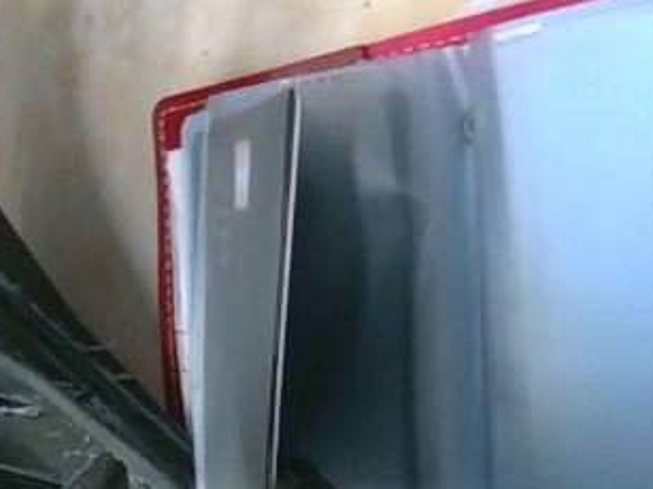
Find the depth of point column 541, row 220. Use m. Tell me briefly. About 0.133 metres from the camera.
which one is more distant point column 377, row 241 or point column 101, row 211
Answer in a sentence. Point column 101, row 211 is the more distant one.
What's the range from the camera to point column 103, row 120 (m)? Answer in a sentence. Point column 103, row 120 sits about 0.217 metres away.
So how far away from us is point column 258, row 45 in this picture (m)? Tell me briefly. 0.183 metres from the camera.
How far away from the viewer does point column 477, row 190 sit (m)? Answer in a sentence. Point column 477, row 190 sits about 0.140 metres away.
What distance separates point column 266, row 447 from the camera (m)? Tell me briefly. 0.141 metres from the camera.
